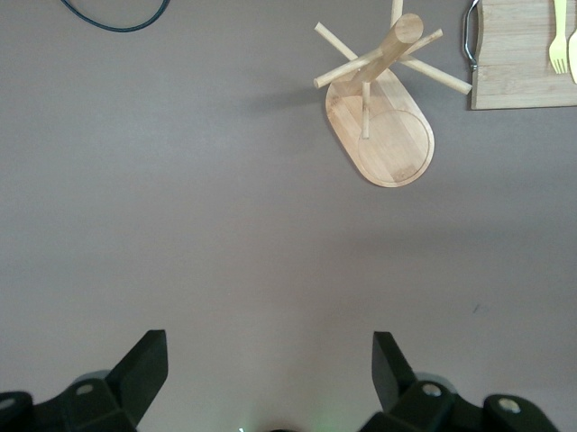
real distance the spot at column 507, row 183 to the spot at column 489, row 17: 27 cm
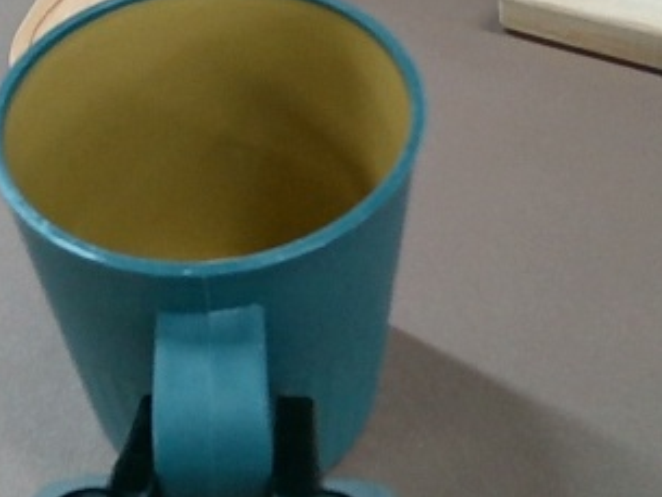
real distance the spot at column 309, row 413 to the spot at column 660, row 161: 16 cm
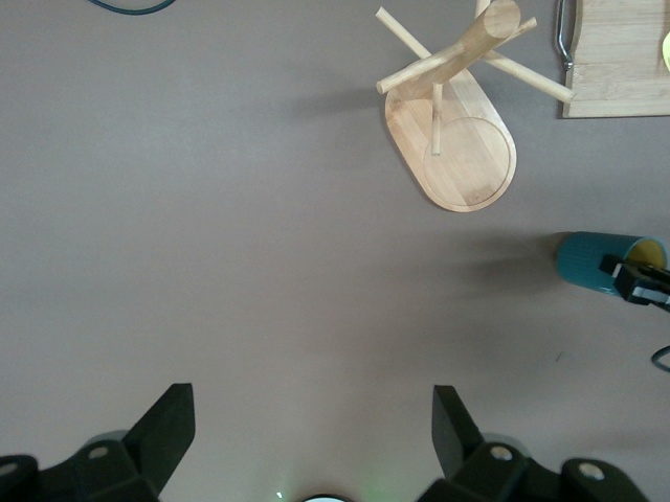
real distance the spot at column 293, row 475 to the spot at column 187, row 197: 49 cm
